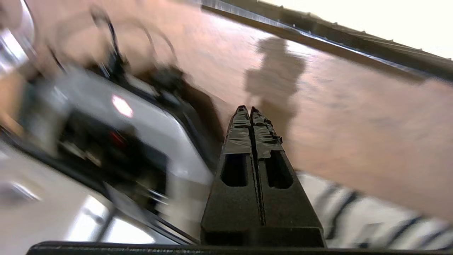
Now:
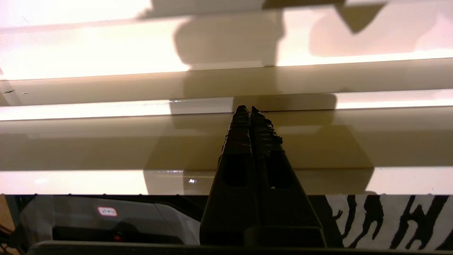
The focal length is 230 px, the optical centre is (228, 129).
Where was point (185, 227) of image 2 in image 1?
[181, 149]
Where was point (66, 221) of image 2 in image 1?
[81, 104]
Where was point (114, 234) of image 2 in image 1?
[116, 134]
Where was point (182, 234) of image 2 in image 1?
[174, 155]
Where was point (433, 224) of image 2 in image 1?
out of view
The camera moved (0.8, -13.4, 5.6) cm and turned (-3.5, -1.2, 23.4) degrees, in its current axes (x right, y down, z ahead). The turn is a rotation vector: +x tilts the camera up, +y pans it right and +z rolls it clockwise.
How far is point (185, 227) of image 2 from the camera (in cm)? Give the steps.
Same point in image 1: (181, 149)
Lens distortion: small
Without the rotation = (181, 149) rotated by (3.5, 1.2, -23.4) degrees = (195, 151)
Parallax in y = 151 - 227 = -76 px
Pixels from centre = 151 - 129 = 22 px
Depth = (focal length · move down - pixels from centre · move ahead) / parallax = (230 · (-13.4) - 22 · 5.6) / (-76) = (-3082 - 123.2) / (-76) = -3205.2 / (-76) = 42.2 cm
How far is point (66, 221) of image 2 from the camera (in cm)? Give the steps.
Same point in image 1: (81, 104)
Lens distortion: small
Without the rotation = (81, 104) rotated by (3.5, 1.2, -23.4) degrees = (87, 149)
Parallax in y = 149 - 221 = -72 px
Pixels from centre = 149 - 129 = 20 px
Depth = (focal length · move down - pixels from centre · move ahead) / parallax = (230 · (-13.4) - 20 · 5.6) / (-72) = (-3082 - 112) / (-72) = -3194 / (-72) = 44.4 cm
